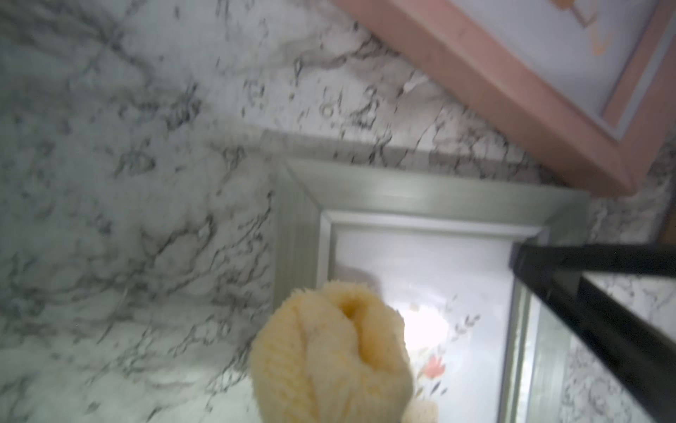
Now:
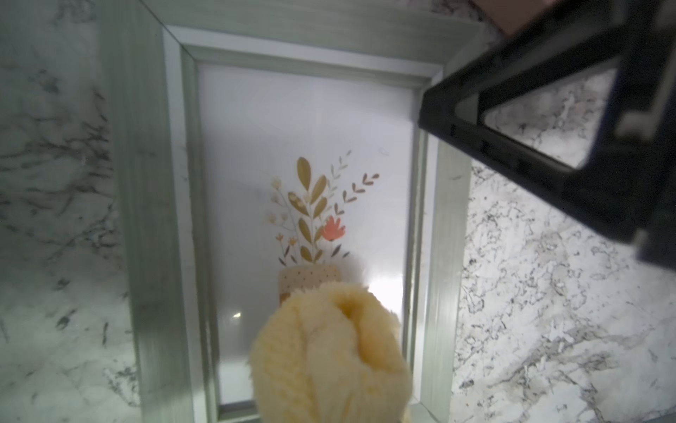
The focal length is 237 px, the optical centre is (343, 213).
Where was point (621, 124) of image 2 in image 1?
moved
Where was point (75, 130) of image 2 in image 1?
[121, 267]
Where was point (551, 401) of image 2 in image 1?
out of view
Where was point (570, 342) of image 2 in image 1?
out of view
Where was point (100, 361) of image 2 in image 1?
out of view
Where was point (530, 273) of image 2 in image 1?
[566, 392]
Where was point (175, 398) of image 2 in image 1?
out of view
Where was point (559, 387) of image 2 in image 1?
out of view
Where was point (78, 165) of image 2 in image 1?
[120, 298]
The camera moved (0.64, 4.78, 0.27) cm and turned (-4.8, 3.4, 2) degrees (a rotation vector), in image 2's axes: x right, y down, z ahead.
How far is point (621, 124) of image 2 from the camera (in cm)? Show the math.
In image 1: it moved, so can't triangulate
Estimated depth ~ 5.2 cm
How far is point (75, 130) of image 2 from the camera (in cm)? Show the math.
In image 1: (121, 267)
Lens distortion: small
Without the rotation = (121, 267) rotated by (4.8, -3.4, -2) degrees = (99, 257)
Shift in y = 257 - 130 = 127 px
Pixels from centre = 257 - 213 = 44 px
Depth = (focal length * move down - pixels from centre * move ahead) / shift = (237 * 4.78 - 44 * 0.27) / 127 = (1132.86 - 11.88) / 127 = 1120.98 / 127 = 8.8 cm
